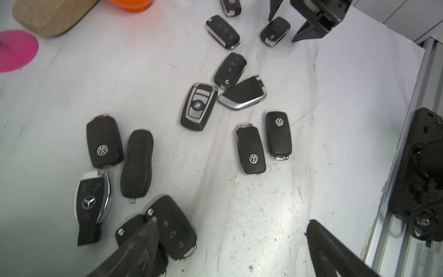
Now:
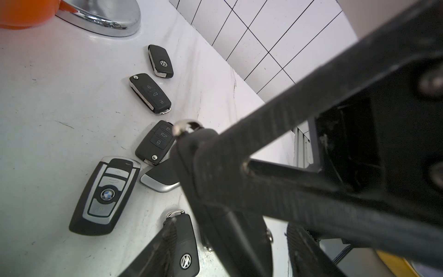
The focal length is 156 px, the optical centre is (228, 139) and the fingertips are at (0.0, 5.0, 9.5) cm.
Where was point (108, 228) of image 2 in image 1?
[200, 126]
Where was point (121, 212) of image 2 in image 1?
[208, 118]
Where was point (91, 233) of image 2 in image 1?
[191, 128]
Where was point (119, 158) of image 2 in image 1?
[203, 84]
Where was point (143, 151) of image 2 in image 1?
[218, 77]
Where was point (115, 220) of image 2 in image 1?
[203, 122]
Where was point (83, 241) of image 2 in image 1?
[189, 133]
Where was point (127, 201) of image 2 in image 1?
[211, 112]
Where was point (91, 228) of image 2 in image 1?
[191, 125]
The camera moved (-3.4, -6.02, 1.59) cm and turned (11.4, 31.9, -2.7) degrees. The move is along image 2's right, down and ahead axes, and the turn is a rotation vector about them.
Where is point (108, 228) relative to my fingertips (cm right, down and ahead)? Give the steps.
Same point in image 1: (200, 126)
Lens distortion: small, but non-square pixels can throw off triangulation
Depth ≈ 14.4 cm
Right of the camera ≈ -11.2 cm
Down from the camera ≈ 7.7 cm
From the fingertips = (right, down, depth) - fingertips = (-11.2, 7.7, 14.4) - (0.0, 5.0, 9.5) = (-11.2, 2.7, 4.9) cm
Between the fingers? no
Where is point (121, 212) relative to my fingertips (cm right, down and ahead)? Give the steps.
Same point in image 1: (208, 118)
Lens distortion: small, but non-square pixels can throw off triangulation
Depth ≈ 15.6 cm
Right of the camera ≈ -10.8 cm
Down from the camera ≈ 6.9 cm
From the fingertips = (right, down, depth) - fingertips = (-10.8, 6.9, 15.6) - (0.0, 5.0, 9.5) = (-10.8, 1.9, 6.1) cm
Between the fingers? no
